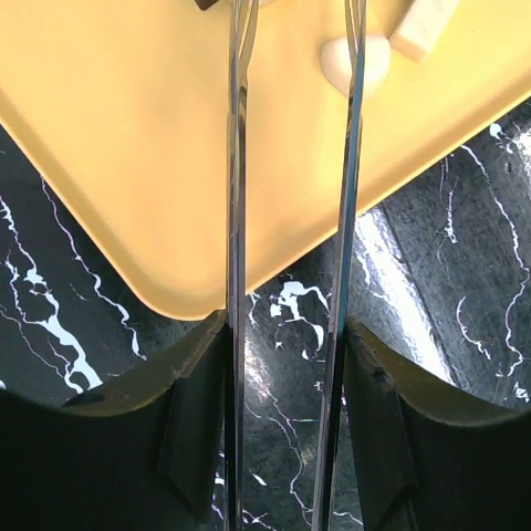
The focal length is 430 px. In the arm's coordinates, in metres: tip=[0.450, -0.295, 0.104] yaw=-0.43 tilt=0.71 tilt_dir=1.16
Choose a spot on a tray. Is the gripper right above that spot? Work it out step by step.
Tray: at (110, 94)
Spot straight below the gripper: (290, 280)
Error right in the picture ≈ -0.093 m
Error up in the picture ≈ 0.096 m
Picture right, in the arm's axes = (cos(yaw), sin(yaw)) = (cos(-0.43), sin(-0.43)) = (0.909, -0.417)
Picture up, in the arm's axes = (-sin(yaw), cos(yaw)) = (0.417, 0.909)
Move = error right × picture right + error up × picture up = -0.093 × (0.909, -0.417) + 0.096 × (0.417, 0.909) = (-0.045, 0.126) m
New position = tip + move = (0.450, -0.295) + (-0.045, 0.126) = (0.405, -0.169) m
Distance to move = √((-0.045)² + 0.126²) = 0.134 m
Lined up (within 0.02 m)? 0.134 ≥ 0.02, so no
